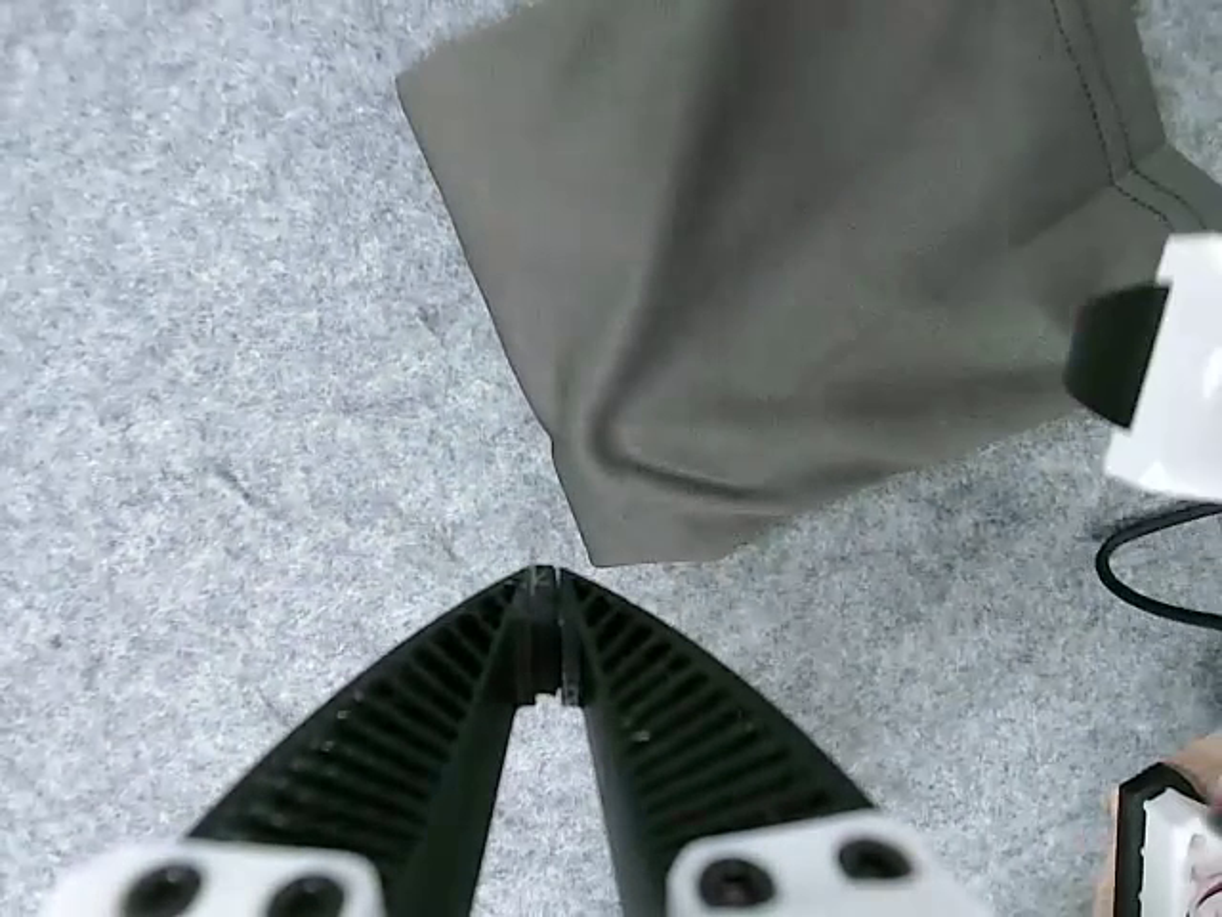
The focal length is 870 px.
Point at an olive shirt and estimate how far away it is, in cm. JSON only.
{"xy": [802, 249], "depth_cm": 23.8}
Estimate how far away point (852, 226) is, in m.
0.236
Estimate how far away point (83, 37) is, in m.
0.239
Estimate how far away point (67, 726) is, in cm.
27.6
